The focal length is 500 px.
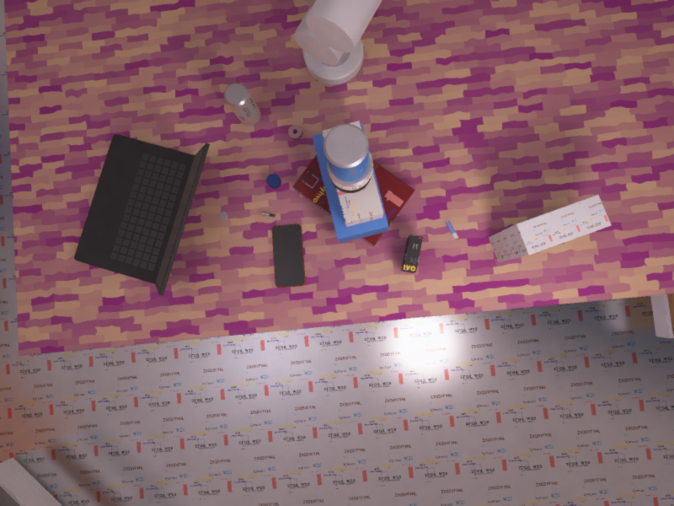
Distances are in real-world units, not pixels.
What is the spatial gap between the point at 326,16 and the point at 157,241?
634 mm

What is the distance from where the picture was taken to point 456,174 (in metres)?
1.17

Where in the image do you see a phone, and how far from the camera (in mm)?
[288,255], 1169 mm

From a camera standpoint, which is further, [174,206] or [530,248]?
[174,206]

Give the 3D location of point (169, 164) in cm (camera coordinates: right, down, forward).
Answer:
(-40.0, -21.2, 120.1)

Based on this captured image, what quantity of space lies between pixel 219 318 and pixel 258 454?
794 millimetres

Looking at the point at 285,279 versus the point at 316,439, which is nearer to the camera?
the point at 285,279

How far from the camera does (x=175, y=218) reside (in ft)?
3.87

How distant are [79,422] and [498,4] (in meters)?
1.87

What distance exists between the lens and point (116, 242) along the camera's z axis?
47.03 inches

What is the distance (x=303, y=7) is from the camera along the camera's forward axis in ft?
4.02

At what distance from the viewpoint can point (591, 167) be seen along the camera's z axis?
3.765 feet

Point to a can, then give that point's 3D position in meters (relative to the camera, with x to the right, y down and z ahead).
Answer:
(347, 152), at (0.017, -0.164, 0.818)

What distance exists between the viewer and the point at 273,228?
1177 mm

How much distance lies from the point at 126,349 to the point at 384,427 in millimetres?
959

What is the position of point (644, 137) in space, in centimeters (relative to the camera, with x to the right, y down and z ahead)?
(69.9, -26.2, 114.5)

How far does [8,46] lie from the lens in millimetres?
1268

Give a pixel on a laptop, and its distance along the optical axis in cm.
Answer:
(140,209), 119.8 cm

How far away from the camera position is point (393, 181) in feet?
3.74

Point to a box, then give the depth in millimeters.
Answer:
[550, 229], 923 millimeters

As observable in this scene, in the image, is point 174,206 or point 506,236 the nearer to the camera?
point 506,236
